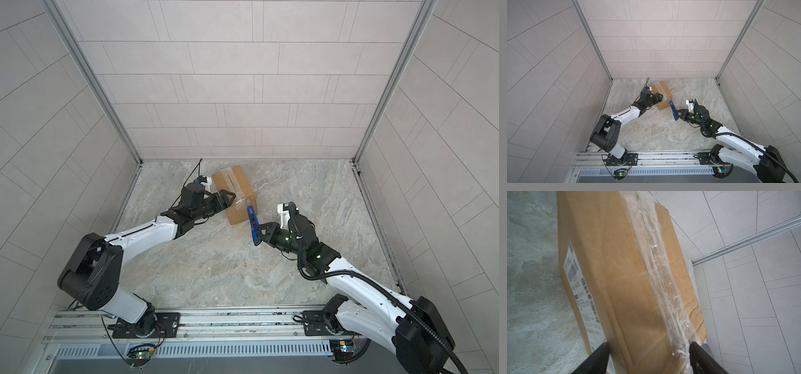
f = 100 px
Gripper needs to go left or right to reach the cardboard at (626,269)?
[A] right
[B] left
[B] left
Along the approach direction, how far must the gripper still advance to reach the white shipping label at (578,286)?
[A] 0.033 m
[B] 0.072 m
[A] 0.033 m
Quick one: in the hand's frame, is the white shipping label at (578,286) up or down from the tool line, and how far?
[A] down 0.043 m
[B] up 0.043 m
[B] up 0.043 m
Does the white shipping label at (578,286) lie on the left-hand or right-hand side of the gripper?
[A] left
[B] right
[A] left
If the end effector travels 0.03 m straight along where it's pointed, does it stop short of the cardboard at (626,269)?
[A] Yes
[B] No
[B] No
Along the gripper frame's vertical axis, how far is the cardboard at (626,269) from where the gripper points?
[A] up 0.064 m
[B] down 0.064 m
[A] up 0.064 m
